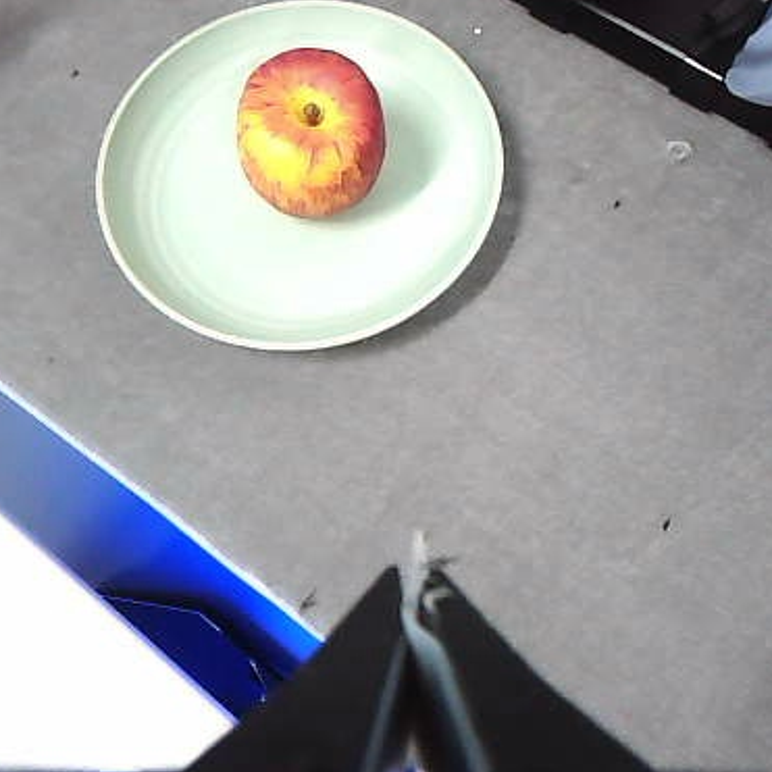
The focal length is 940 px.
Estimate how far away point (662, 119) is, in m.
0.487
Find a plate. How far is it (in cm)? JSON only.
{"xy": [400, 227], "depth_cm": 46.6}
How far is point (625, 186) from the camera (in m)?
0.475
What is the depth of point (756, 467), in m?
0.423
